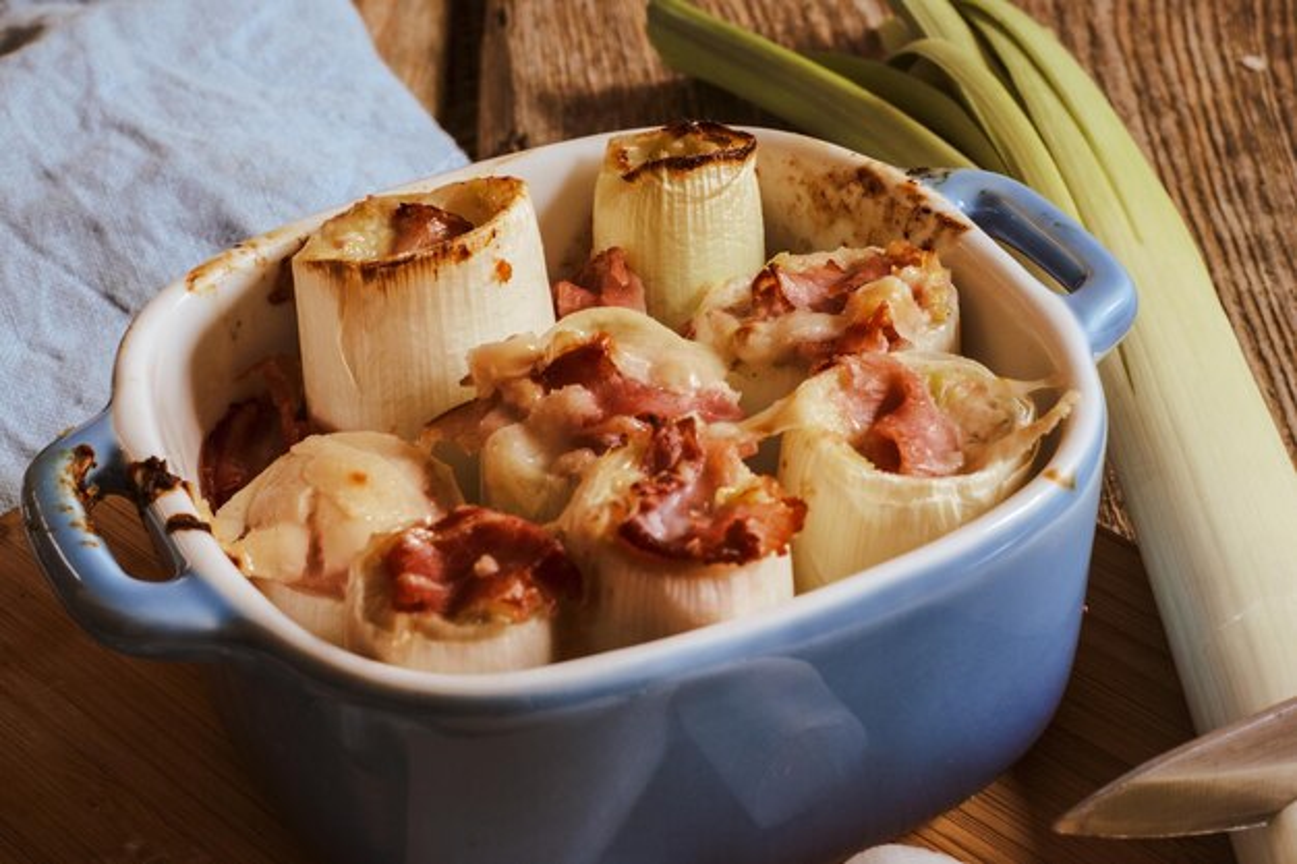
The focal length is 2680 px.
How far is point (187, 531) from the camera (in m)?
0.423
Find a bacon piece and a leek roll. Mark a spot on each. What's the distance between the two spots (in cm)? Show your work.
Bacon piece: pixel (479, 568), depth ≈ 41.1 cm
Leek roll: pixel (900, 452), depth ≈ 44.1 cm
Gap in the image plane ≈ 7.0 cm
Depth gap = 44.1 - 41.1 = 3.0 cm
Distance = sqrt(gap in the image plane^2 + depth gap^2) = sqrt(7.0^2 + 3.0^2) = 7.6 cm
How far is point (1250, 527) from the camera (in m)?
0.512
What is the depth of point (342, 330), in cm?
47.3
